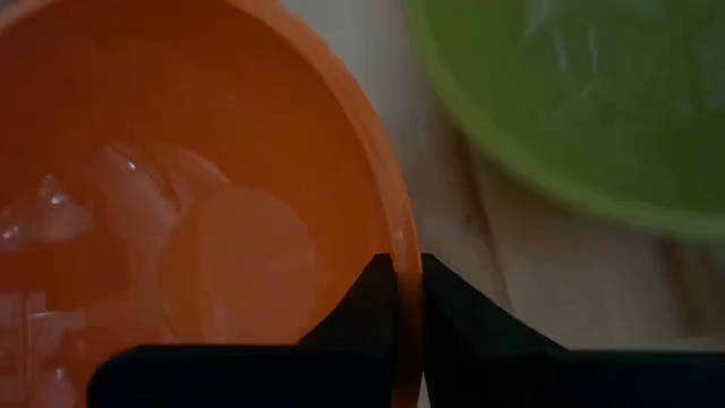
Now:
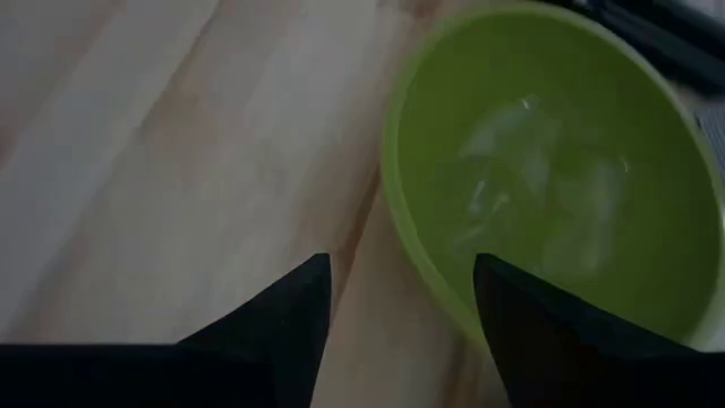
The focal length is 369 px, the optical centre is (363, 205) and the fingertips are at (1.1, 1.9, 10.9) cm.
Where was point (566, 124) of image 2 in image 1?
out of view
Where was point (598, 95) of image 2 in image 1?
out of view
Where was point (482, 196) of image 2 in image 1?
[568, 51]
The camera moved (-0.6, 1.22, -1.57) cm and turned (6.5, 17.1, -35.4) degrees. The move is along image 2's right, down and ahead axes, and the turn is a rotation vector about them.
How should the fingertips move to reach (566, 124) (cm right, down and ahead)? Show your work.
Same point in image 1: out of view, so can't triangulate
Estimated depth ≈ 22.7 cm
Right of the camera ≈ 12.7 cm
Down from the camera ≈ -5.1 cm
From the fingertips = (right, down, depth) − fingertips = (12.7, -5.1, 22.7) − (1.1, 1.9, 10.9) = (11.6, -7.0, 11.8) cm
Between the fingers? no
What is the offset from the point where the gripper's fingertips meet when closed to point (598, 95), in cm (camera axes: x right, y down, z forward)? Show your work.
Same point in image 1: out of view, so can't triangulate
Estimated depth ≈ 21.6 cm
Right of the camera ≈ 14.0 cm
Down from the camera ≈ -6.5 cm
From the fingertips = (right, down, depth) − fingertips = (14.0, -6.5, 21.6) − (1.1, 1.9, 10.9) = (12.9, -8.4, 10.7) cm
Between the fingers? no
